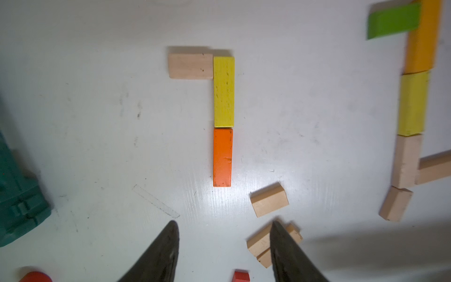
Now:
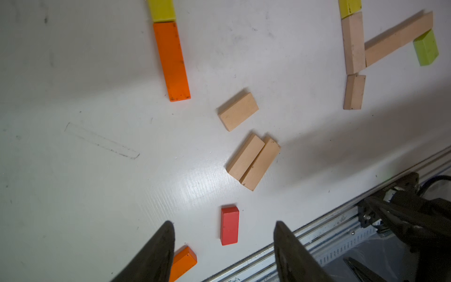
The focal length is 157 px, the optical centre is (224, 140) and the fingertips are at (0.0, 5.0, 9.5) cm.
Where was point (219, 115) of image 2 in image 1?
[251, 200]
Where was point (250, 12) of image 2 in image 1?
[301, 121]
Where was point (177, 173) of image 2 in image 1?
[204, 236]
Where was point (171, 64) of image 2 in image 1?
[220, 159]
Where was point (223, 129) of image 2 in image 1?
[253, 212]
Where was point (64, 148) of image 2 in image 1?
[129, 201]
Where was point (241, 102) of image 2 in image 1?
[273, 196]
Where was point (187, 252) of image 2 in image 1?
out of view
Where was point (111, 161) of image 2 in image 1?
[158, 216]
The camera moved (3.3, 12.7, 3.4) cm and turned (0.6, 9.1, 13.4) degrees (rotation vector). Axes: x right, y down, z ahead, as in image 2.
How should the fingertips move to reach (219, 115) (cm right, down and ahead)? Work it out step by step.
Match in image 1: (251, 200)
Lens distortion: small, but non-square pixels can throw off triangulation
Depth by eye ~ 23.7 cm
Right of the camera ~ -0.8 cm
Down from the camera ~ -3.5 cm
From the fingertips = (right, down, depth) - fingertips = (-0.8, -3.5, 23.7) - (0.0, 5.0, 9.5) = (-0.8, -8.5, 14.2) cm
Between the fingers? no
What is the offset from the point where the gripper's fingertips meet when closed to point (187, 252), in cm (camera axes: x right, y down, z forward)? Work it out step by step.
Match in image 1: out of view, so can't triangulate
Depth by eye ~ 26.6 cm
Right of the camera ~ -6.2 cm
Down from the camera ~ 17.9 cm
From the fingertips = (right, down, depth) - fingertips = (-6.2, 17.9, 26.6) - (0.0, 5.0, 9.5) = (-6.2, 12.9, 17.1) cm
Between the fingers? no
